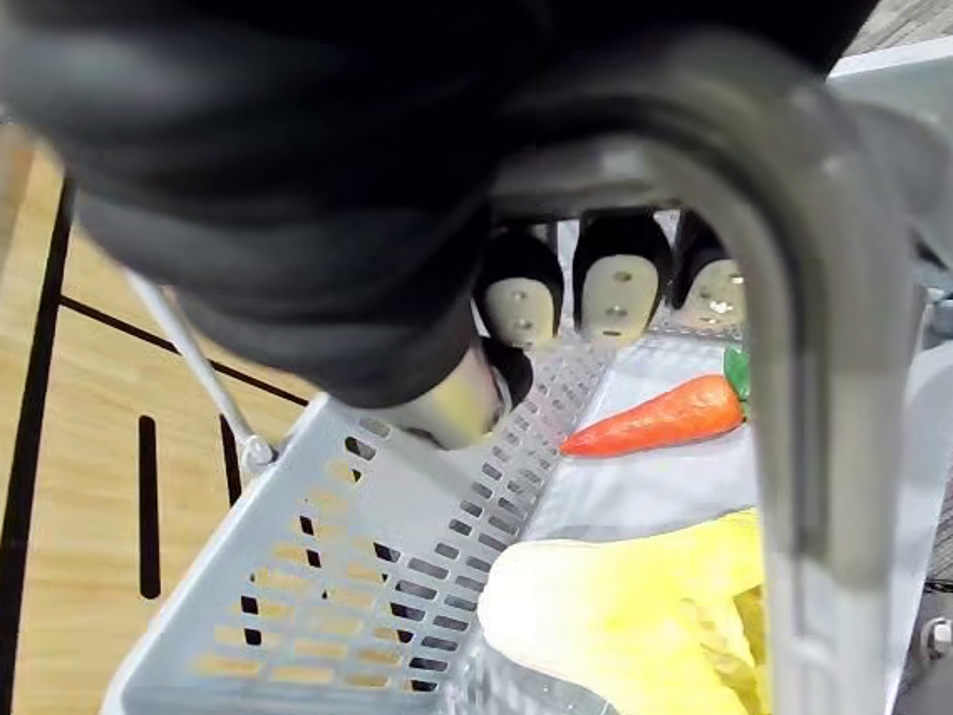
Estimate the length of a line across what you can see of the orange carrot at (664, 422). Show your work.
Physical size: about 11.3 cm
Opposite edges: (586, 454), (735, 395)
Size in the image = sqrt((735 - 586)^2 + (454 - 395)^2) = 160 px
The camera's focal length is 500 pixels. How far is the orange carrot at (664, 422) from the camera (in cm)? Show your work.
Depth = focal length * physical size / size in the image = 500 * 11.3 / 160 = 35.3 cm
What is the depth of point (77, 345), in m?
0.501
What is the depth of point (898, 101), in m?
0.203
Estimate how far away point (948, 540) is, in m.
0.475
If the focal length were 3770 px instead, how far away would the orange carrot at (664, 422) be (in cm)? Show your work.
Depth = focal length * physical size / size in the image = 3770 * 11.3 / 160 = 266.3 cm
